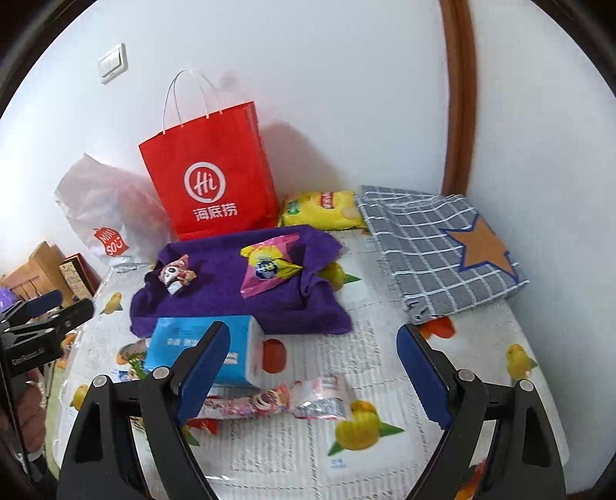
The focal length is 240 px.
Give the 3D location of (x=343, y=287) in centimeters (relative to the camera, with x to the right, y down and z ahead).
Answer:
(4.9, 4.1, 37.7)

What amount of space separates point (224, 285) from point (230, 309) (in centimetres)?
5.8

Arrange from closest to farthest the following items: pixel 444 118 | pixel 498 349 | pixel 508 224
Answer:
pixel 498 349, pixel 508 224, pixel 444 118

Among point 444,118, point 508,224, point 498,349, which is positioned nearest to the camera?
point 498,349

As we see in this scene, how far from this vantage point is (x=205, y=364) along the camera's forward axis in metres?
0.081

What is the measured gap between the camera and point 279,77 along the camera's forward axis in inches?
14.86

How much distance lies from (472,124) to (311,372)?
616 millimetres

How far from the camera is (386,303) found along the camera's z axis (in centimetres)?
34.3

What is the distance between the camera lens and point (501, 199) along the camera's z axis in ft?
1.250

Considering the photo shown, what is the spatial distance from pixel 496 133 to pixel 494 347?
0.426m

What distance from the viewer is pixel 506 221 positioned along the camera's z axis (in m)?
0.377

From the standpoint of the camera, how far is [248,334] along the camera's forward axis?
268mm

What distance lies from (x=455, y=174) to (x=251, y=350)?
0.612 m

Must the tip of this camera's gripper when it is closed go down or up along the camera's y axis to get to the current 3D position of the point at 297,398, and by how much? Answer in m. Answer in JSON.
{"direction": "down", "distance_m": 0.125}

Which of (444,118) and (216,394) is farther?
(444,118)

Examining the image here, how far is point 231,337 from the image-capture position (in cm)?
26.3

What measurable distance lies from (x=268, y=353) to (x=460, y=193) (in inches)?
23.48

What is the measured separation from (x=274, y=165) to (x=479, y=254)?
18.65 inches

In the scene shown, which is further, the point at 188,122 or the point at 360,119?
the point at 360,119

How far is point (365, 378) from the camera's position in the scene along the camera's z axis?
266mm

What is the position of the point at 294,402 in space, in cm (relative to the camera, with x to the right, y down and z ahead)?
(-2.1, 16.6, 24.4)

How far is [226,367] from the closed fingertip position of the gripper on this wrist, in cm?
16.7

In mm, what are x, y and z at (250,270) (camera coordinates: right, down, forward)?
(-97, 14, 364)

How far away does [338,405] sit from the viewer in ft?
0.738

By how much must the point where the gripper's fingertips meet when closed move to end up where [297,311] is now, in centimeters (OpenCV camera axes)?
(-2.1, 3.0, 18.1)

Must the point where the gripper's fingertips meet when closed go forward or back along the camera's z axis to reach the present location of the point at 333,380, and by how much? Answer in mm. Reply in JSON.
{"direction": "forward", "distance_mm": 128}
